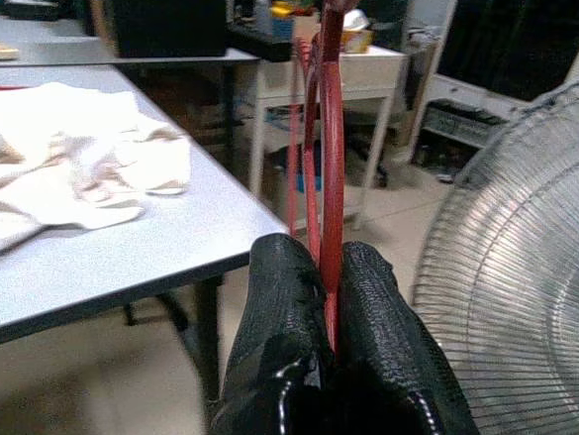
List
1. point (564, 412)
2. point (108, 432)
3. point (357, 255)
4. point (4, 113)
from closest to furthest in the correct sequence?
1. point (357, 255)
2. point (564, 412)
3. point (4, 113)
4. point (108, 432)

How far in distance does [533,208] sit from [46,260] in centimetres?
37.5

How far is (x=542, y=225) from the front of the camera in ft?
0.98

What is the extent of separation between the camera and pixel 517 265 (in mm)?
307

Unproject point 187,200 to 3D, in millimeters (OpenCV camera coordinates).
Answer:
(-104, -17, 411)

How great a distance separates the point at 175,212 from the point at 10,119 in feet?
0.57

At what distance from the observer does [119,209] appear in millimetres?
376

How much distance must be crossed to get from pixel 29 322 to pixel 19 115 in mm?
238

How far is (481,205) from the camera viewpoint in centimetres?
32.4

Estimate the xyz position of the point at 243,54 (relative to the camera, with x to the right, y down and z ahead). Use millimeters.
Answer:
(-117, -417, 1036)

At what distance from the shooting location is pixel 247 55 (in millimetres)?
1032

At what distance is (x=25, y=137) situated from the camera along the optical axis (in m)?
0.37

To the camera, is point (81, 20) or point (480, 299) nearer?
point (480, 299)

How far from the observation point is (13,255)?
0.31m

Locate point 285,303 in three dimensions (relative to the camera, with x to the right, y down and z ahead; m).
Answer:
(-0.001, 0.014, 0.064)

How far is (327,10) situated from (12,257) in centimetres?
32.7

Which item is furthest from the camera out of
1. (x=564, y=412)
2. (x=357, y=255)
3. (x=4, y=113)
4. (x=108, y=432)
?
(x=108, y=432)

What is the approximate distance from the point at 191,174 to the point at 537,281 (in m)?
0.35

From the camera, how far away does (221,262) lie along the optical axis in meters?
0.34

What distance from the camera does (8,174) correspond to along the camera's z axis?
347mm

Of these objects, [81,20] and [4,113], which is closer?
[4,113]

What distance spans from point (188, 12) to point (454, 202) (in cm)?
81.5
